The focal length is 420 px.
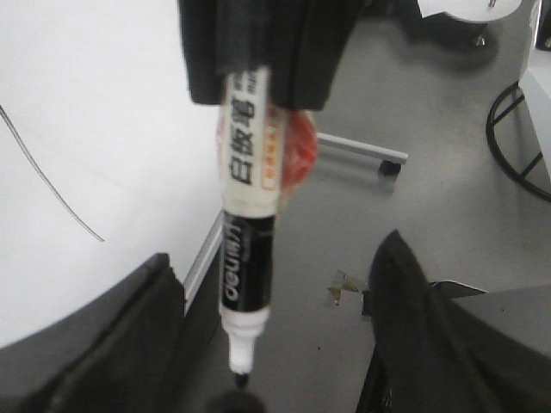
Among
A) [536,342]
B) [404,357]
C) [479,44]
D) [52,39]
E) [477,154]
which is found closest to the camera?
[404,357]

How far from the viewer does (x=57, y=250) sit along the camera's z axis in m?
0.322

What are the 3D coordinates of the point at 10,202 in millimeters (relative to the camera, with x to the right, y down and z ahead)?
(-188, 11, 301)

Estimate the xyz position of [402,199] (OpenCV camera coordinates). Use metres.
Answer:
(0.366, 0.034, 1.227)

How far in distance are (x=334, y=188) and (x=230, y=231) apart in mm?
1173

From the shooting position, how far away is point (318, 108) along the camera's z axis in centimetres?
9.3

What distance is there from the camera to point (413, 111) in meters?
1.390

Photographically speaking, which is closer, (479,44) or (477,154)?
(477,154)

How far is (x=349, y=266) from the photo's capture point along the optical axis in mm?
1117

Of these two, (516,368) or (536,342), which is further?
(536,342)

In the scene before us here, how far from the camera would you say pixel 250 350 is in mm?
109

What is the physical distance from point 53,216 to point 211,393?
766mm

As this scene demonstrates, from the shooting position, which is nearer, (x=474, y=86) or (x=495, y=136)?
(x=495, y=136)

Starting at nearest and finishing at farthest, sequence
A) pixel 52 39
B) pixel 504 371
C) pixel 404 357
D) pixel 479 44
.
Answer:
pixel 504 371
pixel 404 357
pixel 52 39
pixel 479 44

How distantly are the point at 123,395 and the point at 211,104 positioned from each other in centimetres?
6.3

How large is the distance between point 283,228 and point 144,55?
0.868m

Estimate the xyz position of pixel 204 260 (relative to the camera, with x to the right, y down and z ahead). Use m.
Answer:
(-0.070, 0.071, 0.411)

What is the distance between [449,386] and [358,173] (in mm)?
1226

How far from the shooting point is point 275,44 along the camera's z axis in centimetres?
8.2

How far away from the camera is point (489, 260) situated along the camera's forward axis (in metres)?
1.111

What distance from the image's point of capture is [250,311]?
4.10 inches

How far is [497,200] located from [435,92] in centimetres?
43.0

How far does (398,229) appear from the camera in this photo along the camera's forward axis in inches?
46.42
